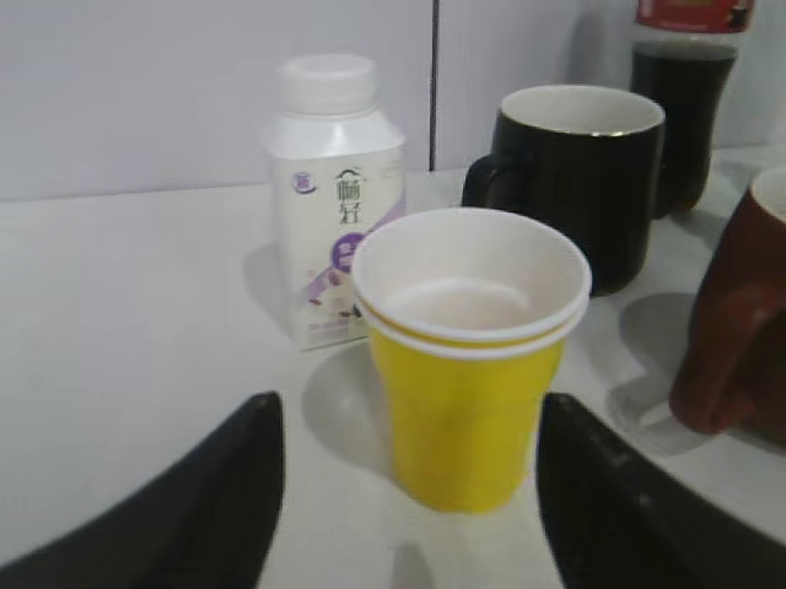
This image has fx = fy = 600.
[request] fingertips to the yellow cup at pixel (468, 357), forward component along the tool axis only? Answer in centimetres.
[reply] About 3.6 cm.
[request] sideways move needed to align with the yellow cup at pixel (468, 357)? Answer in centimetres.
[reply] Right by 1.7 cm.
